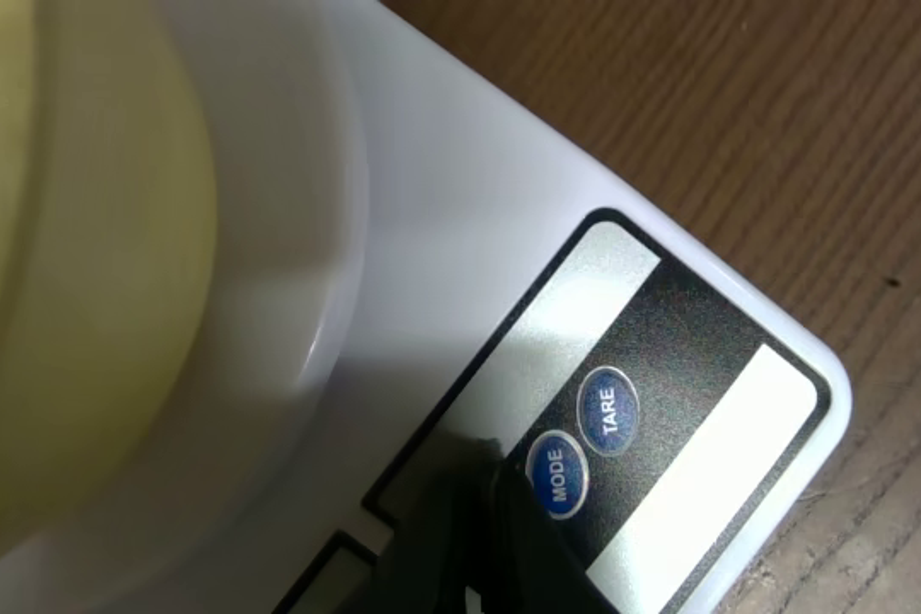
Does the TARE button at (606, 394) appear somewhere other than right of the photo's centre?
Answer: no
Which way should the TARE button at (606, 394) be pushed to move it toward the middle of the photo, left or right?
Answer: left
